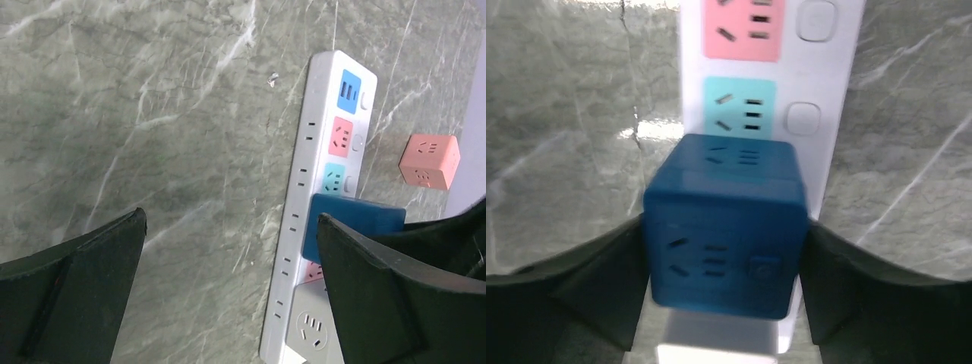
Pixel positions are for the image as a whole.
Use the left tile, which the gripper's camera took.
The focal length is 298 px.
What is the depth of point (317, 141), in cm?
26.5
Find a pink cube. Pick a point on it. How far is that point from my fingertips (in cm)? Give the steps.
Where the fingertips would meet: pixel (229, 219), depth ~ 14.9 cm
Pink cube: pixel (430, 160), depth ~ 41.7 cm
Forward = object depth - fingertip depth = 41.7 - 14.9 = 26.8 cm
Right of the fingertips ~ 27.2 cm
Down from the fingertips ~ -5.0 cm
Distance = sqrt(forward**2 + right**2 + down**2) = sqrt(26.8**2 + 27.2**2 + (-5.0)**2) = 38.5 cm
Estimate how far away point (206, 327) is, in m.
0.246
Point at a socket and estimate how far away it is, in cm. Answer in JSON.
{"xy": [304, 190], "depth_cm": 27.2}
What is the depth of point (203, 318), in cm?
24.1
